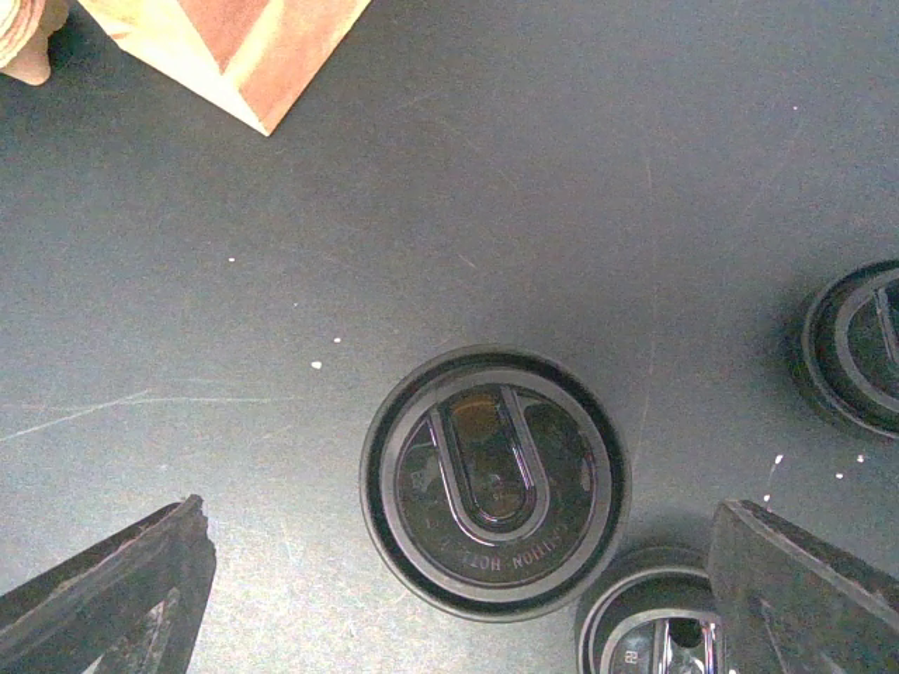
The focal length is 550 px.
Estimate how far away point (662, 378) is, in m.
0.289
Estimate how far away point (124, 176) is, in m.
0.326
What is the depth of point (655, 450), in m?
0.283
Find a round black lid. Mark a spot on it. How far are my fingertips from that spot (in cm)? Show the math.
Where the fingertips would meet: pixel (459, 530), depth ≈ 9.6 cm
Round black lid: pixel (497, 478), depth ≈ 17.3 cm
Forward = object depth − fingertip depth = 17.3 − 9.6 = 7.7 cm
Right of the fingertips ≈ 1.4 cm
Down from the fingertips ≈ 1.1 cm
Distance = √(forward² + right² + down²) = √(7.7² + 1.4² + 1.1²) = 7.9 cm
